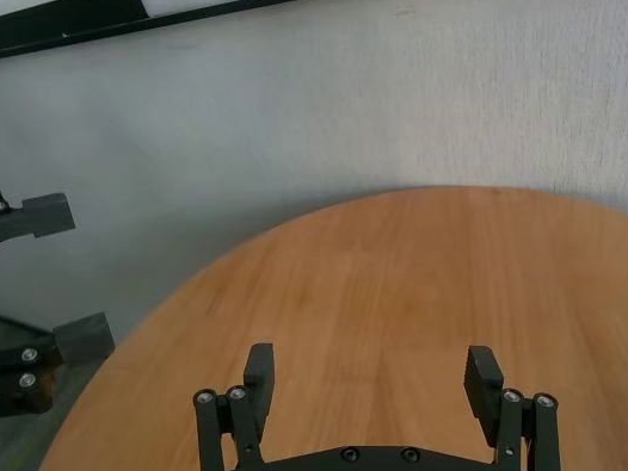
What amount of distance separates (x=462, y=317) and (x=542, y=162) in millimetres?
212

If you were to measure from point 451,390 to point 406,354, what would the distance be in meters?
0.051

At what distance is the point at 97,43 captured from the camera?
69.8 cm

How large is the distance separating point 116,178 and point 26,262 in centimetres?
73.4

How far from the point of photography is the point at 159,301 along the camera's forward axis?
1146 millimetres

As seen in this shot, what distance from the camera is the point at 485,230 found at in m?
0.482

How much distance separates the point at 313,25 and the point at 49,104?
0.571m

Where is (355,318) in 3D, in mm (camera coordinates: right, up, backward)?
(39, -78, -438)

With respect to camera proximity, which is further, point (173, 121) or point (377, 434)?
point (173, 121)

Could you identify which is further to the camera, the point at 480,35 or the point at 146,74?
the point at 146,74

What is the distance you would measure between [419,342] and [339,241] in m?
0.179

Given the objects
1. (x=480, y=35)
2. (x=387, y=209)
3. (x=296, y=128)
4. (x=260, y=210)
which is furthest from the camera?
(x=260, y=210)

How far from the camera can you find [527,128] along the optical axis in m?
0.478

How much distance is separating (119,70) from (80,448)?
53.1cm

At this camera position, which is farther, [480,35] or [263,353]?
[480,35]

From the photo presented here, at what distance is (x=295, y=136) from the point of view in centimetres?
63.5

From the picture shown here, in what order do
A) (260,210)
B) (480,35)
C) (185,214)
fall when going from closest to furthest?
(480,35), (260,210), (185,214)

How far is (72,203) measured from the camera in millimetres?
1046

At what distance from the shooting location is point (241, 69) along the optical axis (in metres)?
0.605

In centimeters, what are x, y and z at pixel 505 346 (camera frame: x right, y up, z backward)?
(15.2, -8.8, -36.6)

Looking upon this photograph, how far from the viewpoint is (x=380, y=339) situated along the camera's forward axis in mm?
410

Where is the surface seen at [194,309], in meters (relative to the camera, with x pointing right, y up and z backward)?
(-0.130, -0.080, -0.518)

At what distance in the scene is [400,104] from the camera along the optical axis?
531mm
